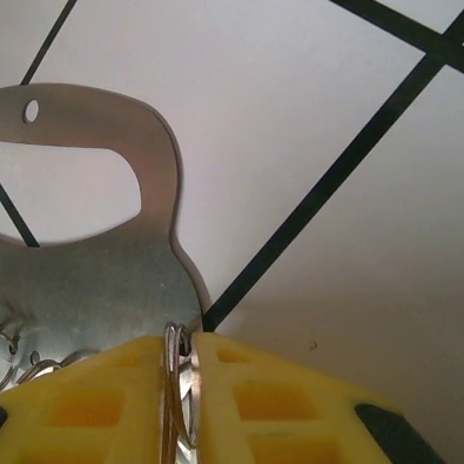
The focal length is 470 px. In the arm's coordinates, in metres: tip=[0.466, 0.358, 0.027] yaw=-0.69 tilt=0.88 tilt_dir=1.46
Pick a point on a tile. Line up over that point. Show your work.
Tile: pixel (407, 293)
Going straight down, the gripper lands at: (203, 353)
Error right in the picture ≈ 0.042 m
Error up in the picture ≈ 0.012 m
Picture right, in the arm's axes = (cos(yaw), sin(yaw)) = (cos(-0.69), sin(-0.69)) = (0.771, -0.637)
Picture up, in the arm's axes = (-sin(yaw), cos(yaw)) = (0.637, 0.771)
Move = error right × picture right + error up × picture up = 0.042 × (0.771, -0.637) + 0.012 × (0.637, 0.771) = (0.040, -0.018) m
Target = tip + move = (0.466, 0.358) + (0.040, -0.018) = (0.506, 0.340) m
Distance to move = √(0.040² + (-0.018)²) = 0.044 m
Lined up to begin with (within 0.02 m)? 0.044 ≥ 0.02, so no
